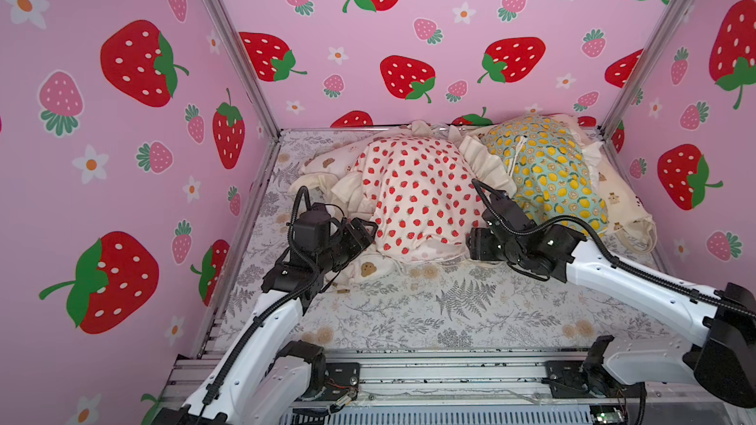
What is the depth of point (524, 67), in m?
1.100
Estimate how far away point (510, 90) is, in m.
1.170
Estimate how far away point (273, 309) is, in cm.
52.4
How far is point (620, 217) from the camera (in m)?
0.937
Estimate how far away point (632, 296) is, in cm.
48.4
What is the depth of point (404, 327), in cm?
83.1
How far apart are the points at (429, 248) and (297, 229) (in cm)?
36.5
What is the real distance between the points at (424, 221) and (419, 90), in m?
0.508
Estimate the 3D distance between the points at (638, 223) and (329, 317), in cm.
86.1
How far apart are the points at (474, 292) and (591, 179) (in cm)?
40.3
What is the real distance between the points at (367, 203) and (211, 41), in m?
0.597
